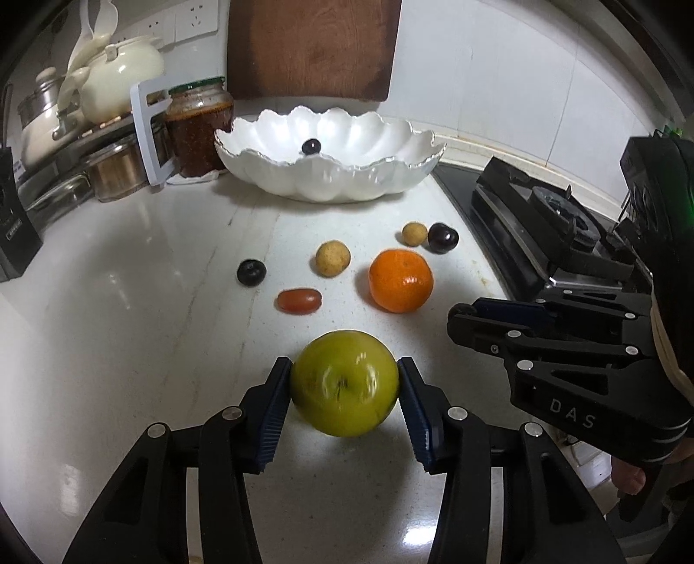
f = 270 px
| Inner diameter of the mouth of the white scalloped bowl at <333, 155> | 27 cm |
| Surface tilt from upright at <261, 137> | 33° |
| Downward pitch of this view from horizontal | 46° |
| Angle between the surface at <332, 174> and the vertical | 25° |
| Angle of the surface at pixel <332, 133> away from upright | 42° |
